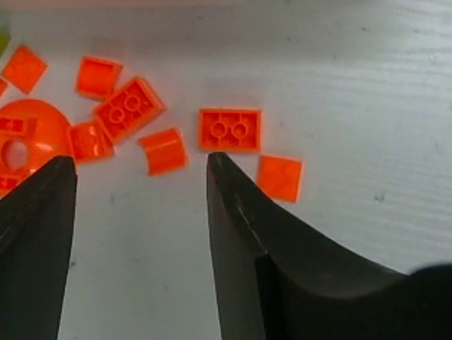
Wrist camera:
<question>Would the centre of the photo get closer to the small orange lego @ (23,70) if the small orange lego @ (23,70) were nudged slightly leftward?</question>
<answer>no</answer>
<question>If this photo were cropped to just its left half, would most of the small orange lego @ (23,70) survive the crop?</question>
<answer>yes</answer>
